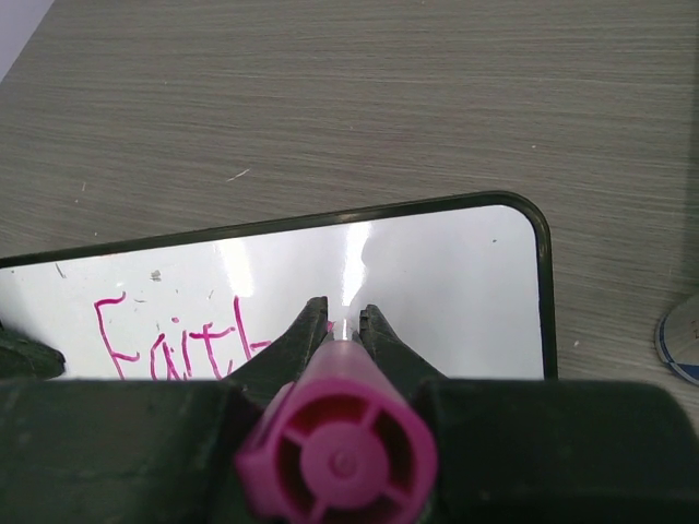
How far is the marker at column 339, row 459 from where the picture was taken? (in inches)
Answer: 1.9
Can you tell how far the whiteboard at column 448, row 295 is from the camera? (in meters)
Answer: 0.182
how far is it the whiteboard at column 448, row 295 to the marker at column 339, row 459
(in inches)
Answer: 5.5
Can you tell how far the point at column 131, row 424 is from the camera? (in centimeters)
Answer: 3.2
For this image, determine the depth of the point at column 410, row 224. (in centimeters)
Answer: 17.6
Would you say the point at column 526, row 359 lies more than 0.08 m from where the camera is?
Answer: yes
